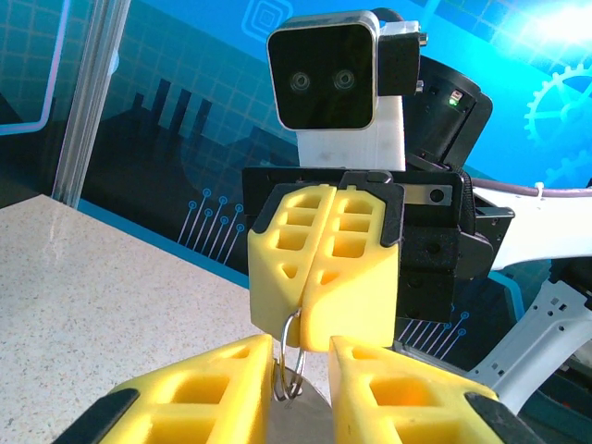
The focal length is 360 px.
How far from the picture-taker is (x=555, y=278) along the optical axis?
412 millimetres

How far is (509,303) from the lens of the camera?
75.7 centimetres

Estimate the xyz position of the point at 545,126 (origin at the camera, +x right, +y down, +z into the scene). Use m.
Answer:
(0.445, -0.170, 0.636)

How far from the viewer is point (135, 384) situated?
0.066 meters

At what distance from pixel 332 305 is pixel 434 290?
8.4 centimetres

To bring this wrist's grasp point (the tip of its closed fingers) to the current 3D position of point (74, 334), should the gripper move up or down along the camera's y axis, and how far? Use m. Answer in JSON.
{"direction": "down", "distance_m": 0.114}

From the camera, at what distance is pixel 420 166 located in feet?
0.714

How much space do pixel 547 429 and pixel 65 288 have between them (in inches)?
34.33

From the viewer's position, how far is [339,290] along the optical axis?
99mm

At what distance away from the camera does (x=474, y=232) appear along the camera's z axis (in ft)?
0.793

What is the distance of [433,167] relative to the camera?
0.724ft

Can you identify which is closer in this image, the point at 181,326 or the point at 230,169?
the point at 181,326

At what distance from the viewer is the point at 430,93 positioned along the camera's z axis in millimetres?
206

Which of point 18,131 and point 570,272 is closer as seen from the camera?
point 570,272

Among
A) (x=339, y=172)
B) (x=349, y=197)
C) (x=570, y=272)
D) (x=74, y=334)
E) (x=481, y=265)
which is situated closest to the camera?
(x=349, y=197)

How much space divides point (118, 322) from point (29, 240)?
0.732ft

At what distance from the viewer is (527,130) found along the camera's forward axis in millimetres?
641

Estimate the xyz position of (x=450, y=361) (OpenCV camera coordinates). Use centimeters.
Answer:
(35.0, 31.8, 81.3)

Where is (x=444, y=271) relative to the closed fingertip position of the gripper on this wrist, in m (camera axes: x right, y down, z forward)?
(0.066, -0.012, 0.069)

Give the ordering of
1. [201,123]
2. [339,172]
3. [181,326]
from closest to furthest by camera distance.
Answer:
[339,172]
[181,326]
[201,123]

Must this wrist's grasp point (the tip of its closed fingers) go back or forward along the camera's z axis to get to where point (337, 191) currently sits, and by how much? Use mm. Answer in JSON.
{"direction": "forward", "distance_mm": 49}

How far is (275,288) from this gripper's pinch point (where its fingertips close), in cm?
2.0

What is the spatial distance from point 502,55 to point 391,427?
2.347 ft

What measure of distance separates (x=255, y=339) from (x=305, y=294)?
20 mm

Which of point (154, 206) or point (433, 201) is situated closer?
point (433, 201)

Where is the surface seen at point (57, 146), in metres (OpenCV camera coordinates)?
(-0.457, -0.144, 0.685)

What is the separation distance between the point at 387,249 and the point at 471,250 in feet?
0.522
